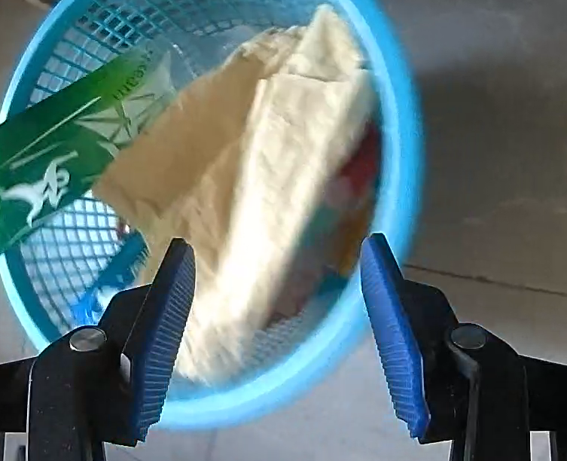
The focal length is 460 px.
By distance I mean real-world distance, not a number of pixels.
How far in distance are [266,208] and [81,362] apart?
0.445 ft

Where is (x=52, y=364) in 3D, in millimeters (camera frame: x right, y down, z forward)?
(-39, 25, 71)

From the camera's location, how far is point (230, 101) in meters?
0.227

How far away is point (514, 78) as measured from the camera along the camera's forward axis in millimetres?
339

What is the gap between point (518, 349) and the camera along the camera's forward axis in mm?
339

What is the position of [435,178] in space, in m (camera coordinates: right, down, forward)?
(0.125, -0.039, 0.366)

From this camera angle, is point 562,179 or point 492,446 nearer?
point 492,446

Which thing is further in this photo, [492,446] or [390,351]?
[390,351]

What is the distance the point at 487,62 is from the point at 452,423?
1.168 feet

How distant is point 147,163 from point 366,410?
0.290 metres

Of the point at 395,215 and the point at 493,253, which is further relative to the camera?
the point at 493,253

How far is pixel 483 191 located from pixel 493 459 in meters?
0.331

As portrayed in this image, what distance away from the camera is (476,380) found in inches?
2.68

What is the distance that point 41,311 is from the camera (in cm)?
23.9

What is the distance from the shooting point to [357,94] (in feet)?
0.605

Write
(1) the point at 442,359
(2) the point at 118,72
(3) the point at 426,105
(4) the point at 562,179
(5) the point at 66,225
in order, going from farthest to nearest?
(3) the point at 426,105 > (4) the point at 562,179 > (5) the point at 66,225 > (2) the point at 118,72 > (1) the point at 442,359

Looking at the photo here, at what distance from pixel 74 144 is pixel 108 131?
20mm

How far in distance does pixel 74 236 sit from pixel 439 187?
0.278 meters

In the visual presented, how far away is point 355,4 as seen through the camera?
17.6cm

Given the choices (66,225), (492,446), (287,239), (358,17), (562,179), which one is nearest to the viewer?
(492,446)

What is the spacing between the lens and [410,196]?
0.176 m

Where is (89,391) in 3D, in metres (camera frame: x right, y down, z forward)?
(-0.031, 0.028, 0.069)

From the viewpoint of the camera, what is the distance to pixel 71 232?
272mm
